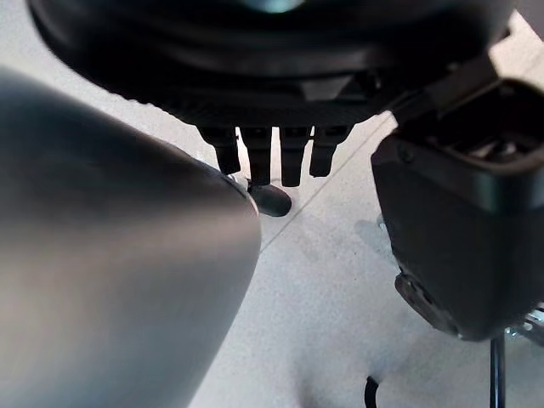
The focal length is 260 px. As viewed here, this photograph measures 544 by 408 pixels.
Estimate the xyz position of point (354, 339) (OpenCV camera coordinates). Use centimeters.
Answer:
(16.6, 30.3, 61.6)

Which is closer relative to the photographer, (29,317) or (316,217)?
(29,317)

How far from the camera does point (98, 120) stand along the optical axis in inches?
3.01

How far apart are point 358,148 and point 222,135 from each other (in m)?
0.522

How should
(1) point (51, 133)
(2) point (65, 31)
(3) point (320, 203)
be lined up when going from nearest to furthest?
(2) point (65, 31) → (1) point (51, 133) → (3) point (320, 203)

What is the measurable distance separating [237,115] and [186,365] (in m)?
0.080

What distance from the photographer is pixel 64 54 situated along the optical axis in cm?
4.7

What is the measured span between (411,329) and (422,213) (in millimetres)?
679

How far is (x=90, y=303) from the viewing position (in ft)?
0.198

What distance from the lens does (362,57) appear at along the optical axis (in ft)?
0.160

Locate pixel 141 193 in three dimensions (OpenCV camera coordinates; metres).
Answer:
(-0.041, -0.006, 0.074)

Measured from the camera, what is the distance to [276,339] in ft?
1.996

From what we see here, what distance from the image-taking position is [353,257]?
60.4 centimetres

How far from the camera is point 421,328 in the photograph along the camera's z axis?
619 millimetres

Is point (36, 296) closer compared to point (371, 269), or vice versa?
point (36, 296)

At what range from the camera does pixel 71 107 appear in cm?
7.4

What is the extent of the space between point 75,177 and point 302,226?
21.23 inches

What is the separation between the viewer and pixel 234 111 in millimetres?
68

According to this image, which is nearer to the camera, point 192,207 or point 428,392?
point 192,207

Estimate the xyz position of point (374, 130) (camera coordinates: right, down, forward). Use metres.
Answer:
(0.205, -0.189, 0.588)

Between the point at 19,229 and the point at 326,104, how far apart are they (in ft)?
0.246

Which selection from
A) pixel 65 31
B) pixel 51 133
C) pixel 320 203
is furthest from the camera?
pixel 320 203

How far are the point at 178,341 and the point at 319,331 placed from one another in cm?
59.6
